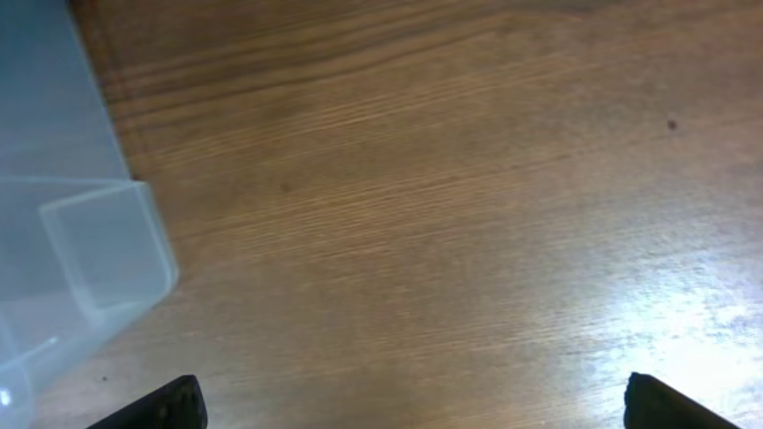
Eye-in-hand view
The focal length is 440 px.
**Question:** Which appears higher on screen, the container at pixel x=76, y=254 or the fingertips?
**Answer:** The container at pixel x=76, y=254.

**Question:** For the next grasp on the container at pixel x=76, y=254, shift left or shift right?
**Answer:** Left.

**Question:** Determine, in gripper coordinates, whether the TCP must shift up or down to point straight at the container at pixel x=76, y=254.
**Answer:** Down.

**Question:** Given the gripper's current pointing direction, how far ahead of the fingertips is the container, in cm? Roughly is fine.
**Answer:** 13 centimeters.

